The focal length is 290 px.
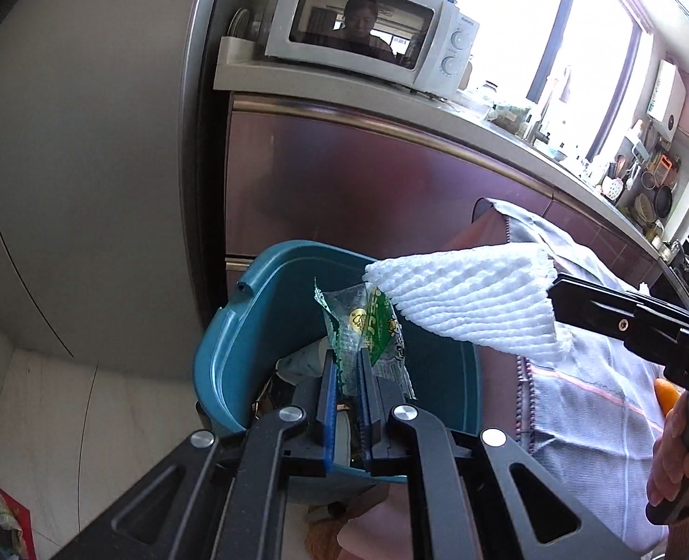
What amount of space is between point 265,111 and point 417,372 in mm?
410

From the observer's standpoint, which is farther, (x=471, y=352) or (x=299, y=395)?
(x=471, y=352)

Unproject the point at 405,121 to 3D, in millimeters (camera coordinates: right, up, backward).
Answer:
(100, 258, -412)

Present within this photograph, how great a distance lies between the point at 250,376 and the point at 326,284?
11.6cm

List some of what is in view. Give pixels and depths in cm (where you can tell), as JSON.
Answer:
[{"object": "dark red cabinet", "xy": [366, 179], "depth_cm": 48.1}, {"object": "foam net", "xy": [469, 300]}, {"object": "teal trash bin", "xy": [231, 338], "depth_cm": 18.5}, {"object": "orange peel", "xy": [667, 394]}]

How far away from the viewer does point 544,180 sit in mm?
520

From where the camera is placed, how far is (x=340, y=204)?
513 millimetres

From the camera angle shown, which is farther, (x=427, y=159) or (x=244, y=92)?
(x=427, y=159)

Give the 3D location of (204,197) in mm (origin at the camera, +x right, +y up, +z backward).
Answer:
(-252, 149, -461)

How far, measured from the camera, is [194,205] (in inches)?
16.70

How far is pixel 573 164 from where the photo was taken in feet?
3.44

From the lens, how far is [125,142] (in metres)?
0.27

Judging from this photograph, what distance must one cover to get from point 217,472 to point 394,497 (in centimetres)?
27.9

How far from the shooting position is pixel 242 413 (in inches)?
9.21

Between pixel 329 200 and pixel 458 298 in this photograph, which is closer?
pixel 458 298

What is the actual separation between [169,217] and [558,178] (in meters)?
0.80

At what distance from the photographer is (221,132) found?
398mm

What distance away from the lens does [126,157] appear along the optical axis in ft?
0.93
